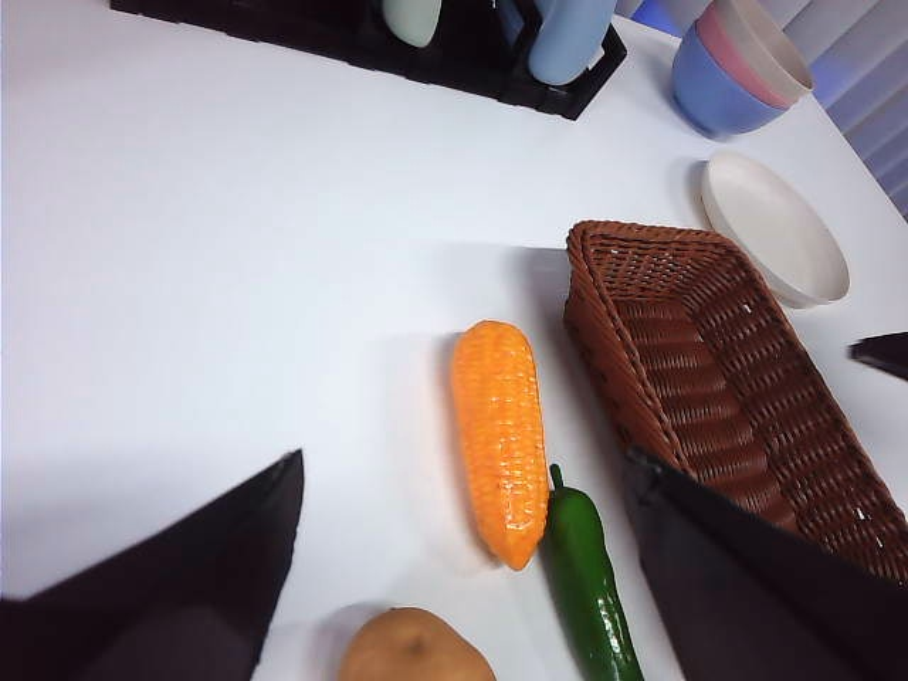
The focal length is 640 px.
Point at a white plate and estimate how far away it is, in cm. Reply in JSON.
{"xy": [773, 227], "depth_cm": 68.8}
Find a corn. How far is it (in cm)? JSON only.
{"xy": [501, 439], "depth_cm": 32.0}
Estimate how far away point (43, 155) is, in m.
0.328
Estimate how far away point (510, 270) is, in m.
0.456
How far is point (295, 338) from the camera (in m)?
0.344
